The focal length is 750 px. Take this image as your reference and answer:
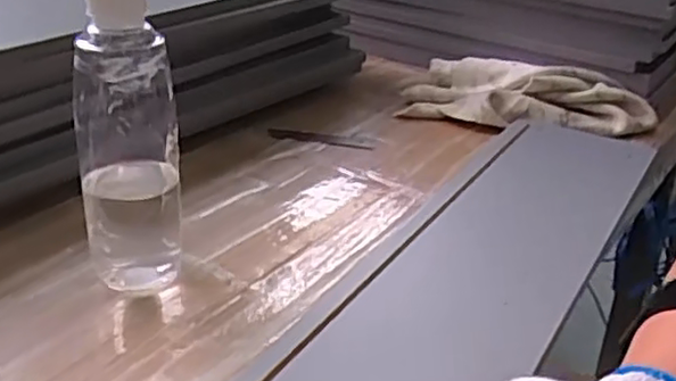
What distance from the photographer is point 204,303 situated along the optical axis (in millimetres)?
470

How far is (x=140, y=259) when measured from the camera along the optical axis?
1.613 ft

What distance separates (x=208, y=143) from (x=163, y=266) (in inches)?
8.32

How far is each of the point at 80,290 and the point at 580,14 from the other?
57.7cm

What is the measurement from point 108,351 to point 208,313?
0.207 ft

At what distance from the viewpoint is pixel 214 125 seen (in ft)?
2.272

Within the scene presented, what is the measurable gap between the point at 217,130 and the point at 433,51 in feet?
1.130

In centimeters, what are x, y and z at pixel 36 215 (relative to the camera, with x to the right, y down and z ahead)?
(-22.4, 1.9, 55.7)

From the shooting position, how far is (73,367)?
0.415 metres

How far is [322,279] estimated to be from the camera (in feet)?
1.625

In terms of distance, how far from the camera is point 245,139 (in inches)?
27.91

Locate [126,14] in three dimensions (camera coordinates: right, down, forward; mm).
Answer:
(-116, -97, 410)

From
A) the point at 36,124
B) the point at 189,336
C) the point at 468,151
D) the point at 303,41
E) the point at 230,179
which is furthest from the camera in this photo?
the point at 303,41

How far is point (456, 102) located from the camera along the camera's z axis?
76.9 centimetres

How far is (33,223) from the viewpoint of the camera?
55.5cm

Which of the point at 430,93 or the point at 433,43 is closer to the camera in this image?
the point at 430,93

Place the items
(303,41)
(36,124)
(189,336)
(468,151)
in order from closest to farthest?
1. (189,336)
2. (36,124)
3. (468,151)
4. (303,41)

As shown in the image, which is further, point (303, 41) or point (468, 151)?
point (303, 41)

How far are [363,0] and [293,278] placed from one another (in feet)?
1.732

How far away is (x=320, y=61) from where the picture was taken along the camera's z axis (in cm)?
79.8

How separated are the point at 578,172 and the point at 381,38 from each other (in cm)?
36.5

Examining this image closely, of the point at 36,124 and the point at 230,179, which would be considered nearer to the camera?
the point at 36,124

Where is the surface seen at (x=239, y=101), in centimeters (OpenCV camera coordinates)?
(-9.5, -8.5, 71.9)
